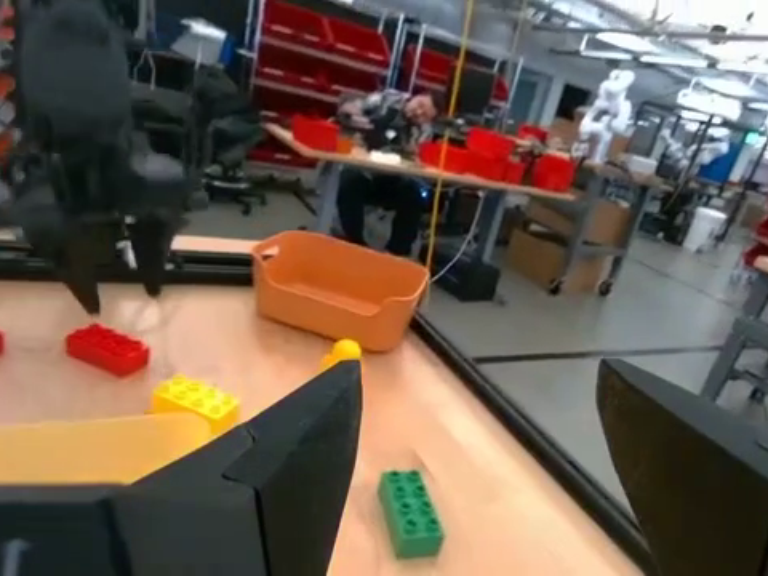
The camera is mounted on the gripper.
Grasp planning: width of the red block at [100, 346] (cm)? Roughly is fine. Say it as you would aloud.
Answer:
Three centimetres.
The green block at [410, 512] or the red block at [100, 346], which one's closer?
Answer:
The green block.
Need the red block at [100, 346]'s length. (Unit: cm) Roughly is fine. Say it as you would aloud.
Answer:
Seven centimetres.
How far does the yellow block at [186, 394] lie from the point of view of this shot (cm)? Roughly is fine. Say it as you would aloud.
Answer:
Forty-one centimetres.
